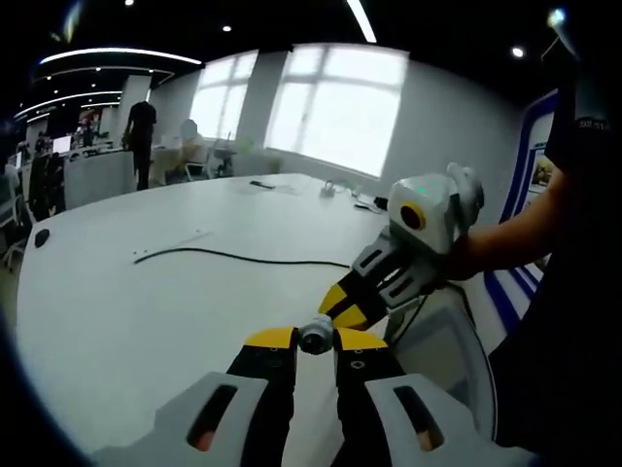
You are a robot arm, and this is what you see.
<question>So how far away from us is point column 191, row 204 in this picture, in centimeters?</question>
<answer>roughly 77.2 cm</answer>
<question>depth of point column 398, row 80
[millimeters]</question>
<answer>roughly 1837 mm</answer>
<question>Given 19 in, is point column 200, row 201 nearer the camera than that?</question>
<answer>no</answer>
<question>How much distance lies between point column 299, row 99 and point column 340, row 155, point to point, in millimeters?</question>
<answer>roughly 1096 mm</answer>
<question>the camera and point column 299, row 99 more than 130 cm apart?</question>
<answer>yes</answer>
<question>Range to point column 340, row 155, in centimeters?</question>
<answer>roughly 250.8 cm</answer>
